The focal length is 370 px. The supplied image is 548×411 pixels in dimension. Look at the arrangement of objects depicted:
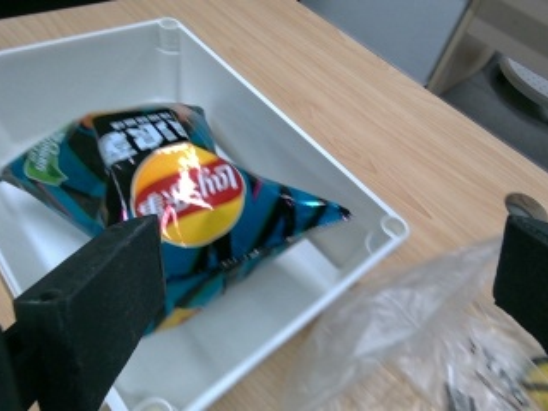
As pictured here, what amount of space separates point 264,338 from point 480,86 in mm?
1857

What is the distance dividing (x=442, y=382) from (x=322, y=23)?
0.51 metres

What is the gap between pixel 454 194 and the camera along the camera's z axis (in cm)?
38.2

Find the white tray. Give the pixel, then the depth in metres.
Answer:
(274, 113), 0.291 metres

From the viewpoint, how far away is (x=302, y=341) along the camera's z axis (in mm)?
266

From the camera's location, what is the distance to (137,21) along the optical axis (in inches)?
19.24

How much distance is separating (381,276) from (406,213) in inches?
3.19

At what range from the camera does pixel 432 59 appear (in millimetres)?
1372

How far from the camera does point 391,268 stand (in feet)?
1.03

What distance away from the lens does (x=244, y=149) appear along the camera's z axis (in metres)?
0.34

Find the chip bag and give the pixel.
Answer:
[166,213]

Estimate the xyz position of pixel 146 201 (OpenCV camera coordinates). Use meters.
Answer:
(-0.063, -0.002, 0.188)

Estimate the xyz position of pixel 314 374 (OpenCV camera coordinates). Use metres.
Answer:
(0.022, 0.090, 0.196)

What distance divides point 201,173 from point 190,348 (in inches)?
4.99

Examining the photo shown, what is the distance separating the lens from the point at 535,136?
1.52 m

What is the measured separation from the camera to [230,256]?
20.5 centimetres

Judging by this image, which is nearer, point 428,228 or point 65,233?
point 65,233

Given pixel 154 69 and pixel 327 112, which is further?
pixel 327 112

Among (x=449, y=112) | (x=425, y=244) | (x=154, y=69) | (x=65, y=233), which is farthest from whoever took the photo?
(x=449, y=112)
